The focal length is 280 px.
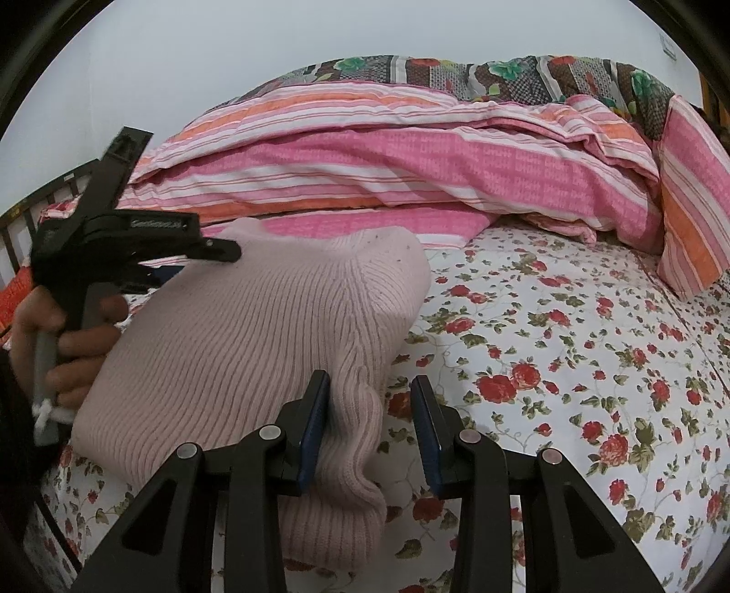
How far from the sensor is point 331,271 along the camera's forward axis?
0.564 ft

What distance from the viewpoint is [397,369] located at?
0.16m

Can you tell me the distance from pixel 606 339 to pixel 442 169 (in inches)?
9.66

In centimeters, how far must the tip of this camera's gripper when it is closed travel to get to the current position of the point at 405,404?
2.4

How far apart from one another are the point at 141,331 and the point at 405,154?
0.31m

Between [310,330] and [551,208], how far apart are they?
32.7 centimetres

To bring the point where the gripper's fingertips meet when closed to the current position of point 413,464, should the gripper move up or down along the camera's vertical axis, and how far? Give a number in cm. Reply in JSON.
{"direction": "down", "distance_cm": 3.2}

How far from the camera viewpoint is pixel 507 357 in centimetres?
16.3

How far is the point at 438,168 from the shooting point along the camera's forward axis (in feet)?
0.94

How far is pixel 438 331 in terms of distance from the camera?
7.55 inches

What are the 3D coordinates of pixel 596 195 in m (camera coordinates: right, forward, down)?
(0.298, 0.259, -0.153)

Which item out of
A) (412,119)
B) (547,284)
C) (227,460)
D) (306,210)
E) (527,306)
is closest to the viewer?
(227,460)

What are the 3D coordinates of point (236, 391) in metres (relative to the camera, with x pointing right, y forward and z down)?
(-0.063, 0.117, 0.038)

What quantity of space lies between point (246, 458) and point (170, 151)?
0.50 meters

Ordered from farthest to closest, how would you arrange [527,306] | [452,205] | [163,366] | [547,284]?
1. [452,205]
2. [547,284]
3. [527,306]
4. [163,366]

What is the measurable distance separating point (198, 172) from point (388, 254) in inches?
14.53

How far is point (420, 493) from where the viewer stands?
99 millimetres

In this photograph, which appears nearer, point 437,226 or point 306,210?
point 437,226

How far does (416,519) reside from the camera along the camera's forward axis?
8.9 centimetres

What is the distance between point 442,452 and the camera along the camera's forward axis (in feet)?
0.23

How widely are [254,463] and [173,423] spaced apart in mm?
74

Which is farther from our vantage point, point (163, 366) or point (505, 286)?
point (505, 286)

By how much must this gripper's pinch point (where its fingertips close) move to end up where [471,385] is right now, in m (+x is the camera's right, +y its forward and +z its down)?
(0.056, 0.020, 0.006)

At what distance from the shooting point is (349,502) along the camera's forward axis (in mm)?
78

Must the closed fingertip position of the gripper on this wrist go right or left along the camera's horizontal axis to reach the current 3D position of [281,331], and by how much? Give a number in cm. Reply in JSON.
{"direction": "left", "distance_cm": 4.9}

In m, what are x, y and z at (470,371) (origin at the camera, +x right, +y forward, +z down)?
(0.060, 0.158, 0.036)

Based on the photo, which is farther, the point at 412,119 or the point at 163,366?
the point at 412,119
